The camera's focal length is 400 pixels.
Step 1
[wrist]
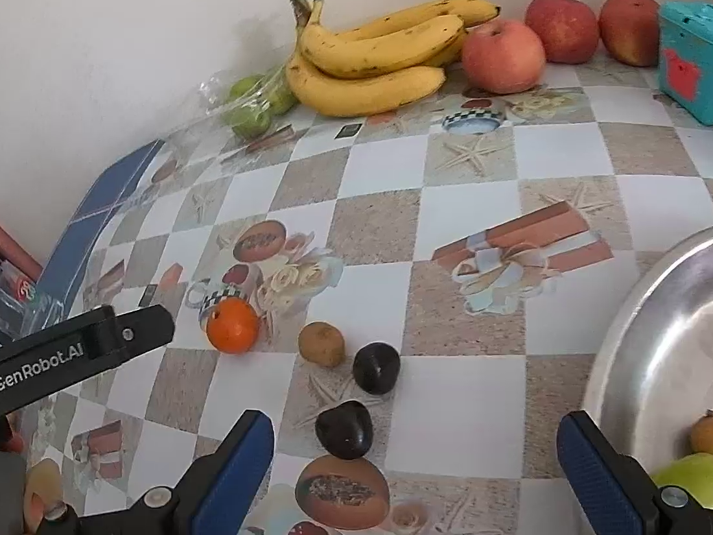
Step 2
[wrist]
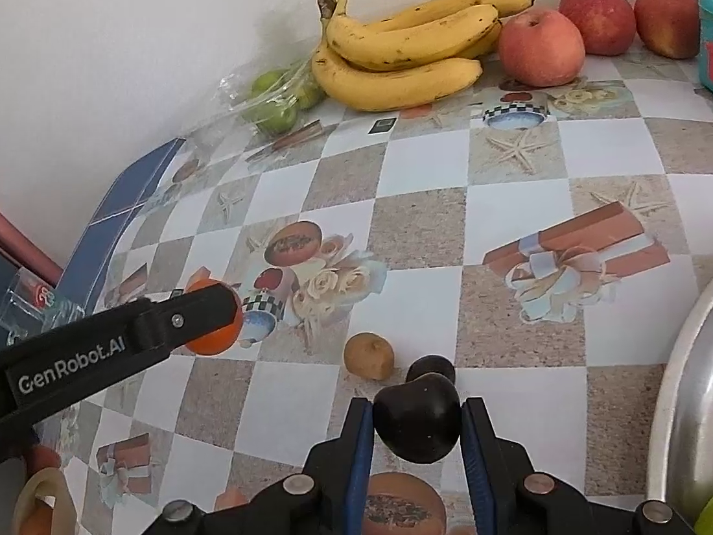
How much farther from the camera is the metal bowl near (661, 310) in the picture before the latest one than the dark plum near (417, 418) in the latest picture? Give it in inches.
1.9 inches
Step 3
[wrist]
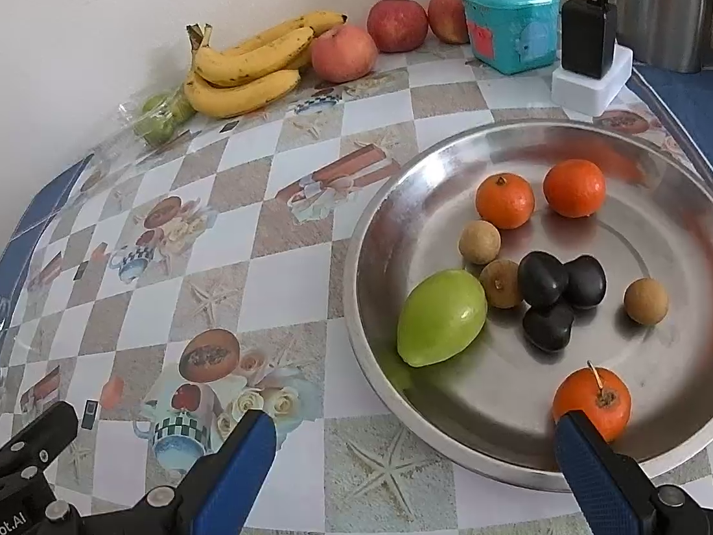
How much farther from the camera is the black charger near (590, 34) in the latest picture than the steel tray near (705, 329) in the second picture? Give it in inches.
4.1 inches
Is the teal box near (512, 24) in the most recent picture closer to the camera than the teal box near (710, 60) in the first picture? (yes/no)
no
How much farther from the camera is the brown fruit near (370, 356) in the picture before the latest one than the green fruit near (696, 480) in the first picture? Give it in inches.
3.3 inches
